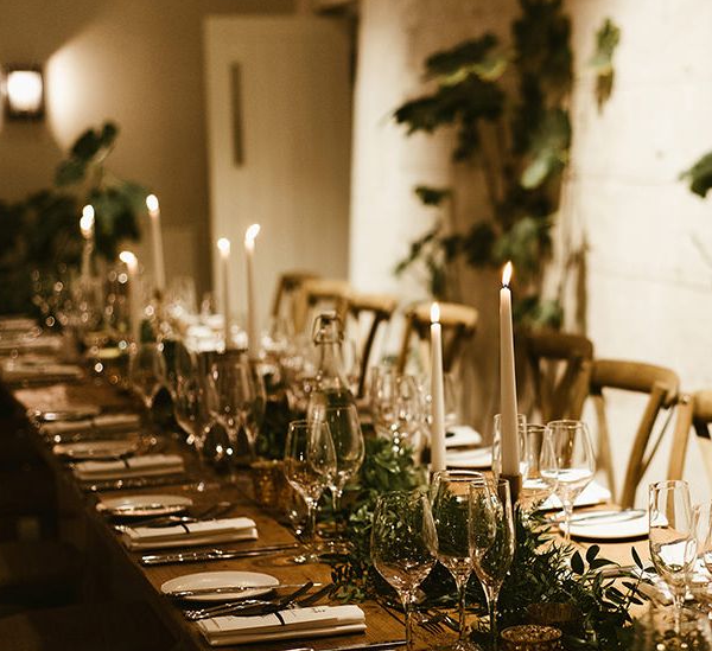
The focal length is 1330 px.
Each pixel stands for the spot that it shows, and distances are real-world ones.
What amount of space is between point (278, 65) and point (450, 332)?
2330 mm

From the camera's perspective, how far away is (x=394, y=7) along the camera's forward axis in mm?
6679

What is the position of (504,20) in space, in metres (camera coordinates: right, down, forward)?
(0.61, -1.26, 5.49)

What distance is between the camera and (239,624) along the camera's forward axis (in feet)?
5.63

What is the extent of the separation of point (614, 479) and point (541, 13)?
185cm

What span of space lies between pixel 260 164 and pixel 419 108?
2.15 meters

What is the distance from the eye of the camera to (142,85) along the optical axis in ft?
26.4

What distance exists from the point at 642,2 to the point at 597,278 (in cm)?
99

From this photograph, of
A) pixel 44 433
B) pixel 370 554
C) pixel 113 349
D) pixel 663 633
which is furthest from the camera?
pixel 113 349

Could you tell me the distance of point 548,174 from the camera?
16.7ft

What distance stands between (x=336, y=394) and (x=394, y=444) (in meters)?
0.25

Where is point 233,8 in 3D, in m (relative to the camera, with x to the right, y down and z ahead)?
(-0.75, -1.93, 8.15)

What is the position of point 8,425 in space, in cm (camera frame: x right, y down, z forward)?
(-131, 38, 505)

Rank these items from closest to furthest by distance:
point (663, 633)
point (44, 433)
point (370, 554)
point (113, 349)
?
point (663, 633)
point (370, 554)
point (44, 433)
point (113, 349)

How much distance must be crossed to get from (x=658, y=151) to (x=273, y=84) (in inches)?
137

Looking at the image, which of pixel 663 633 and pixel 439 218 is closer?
pixel 663 633

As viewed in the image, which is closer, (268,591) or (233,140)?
(268,591)

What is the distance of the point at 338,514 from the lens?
2303mm

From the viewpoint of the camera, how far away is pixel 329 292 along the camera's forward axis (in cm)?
585

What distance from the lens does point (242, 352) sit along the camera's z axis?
2.85 m

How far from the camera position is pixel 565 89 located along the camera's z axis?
500 centimetres

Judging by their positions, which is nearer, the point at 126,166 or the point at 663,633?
the point at 663,633

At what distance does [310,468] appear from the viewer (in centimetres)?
209
